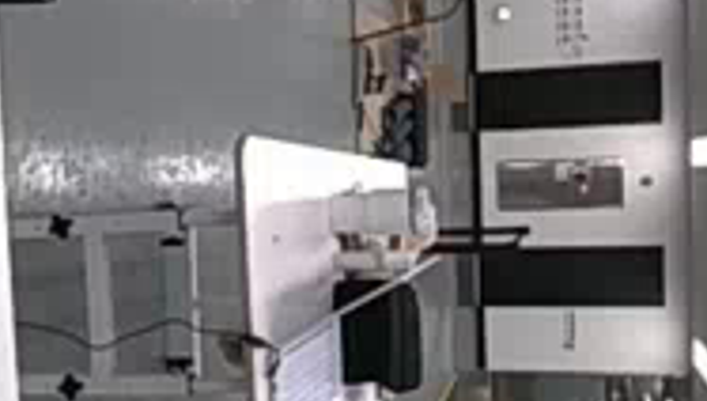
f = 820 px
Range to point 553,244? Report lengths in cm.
883 centimetres

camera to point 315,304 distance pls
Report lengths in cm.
147 centimetres

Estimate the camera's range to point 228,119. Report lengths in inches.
118 inches

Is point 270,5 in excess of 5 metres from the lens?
no

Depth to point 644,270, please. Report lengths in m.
8.75 metres

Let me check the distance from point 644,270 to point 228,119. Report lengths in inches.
270 inches

